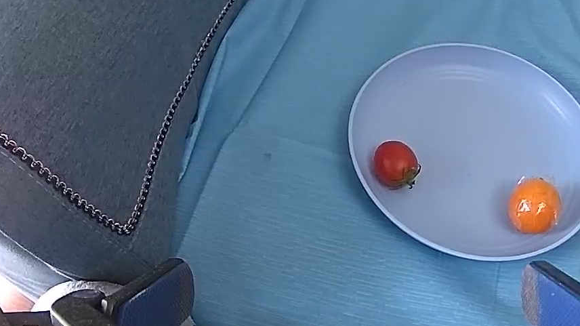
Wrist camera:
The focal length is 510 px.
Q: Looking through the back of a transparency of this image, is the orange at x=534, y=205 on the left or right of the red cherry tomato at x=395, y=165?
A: Left
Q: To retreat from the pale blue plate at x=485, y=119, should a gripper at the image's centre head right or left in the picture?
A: Left
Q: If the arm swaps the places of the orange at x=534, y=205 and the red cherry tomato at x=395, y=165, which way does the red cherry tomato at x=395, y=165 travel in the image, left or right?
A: Right
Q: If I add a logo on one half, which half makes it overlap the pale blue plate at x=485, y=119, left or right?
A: Right
